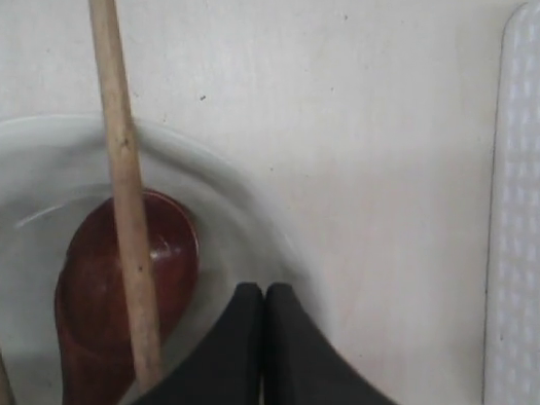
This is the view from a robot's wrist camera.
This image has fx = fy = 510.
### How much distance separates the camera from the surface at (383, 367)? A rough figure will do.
roughly 20 centimeters

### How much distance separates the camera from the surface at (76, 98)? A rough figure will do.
roughly 17 centimeters

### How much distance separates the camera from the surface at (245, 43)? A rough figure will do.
roughly 18 centimeters

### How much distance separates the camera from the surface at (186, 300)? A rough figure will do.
roughly 16 centimeters

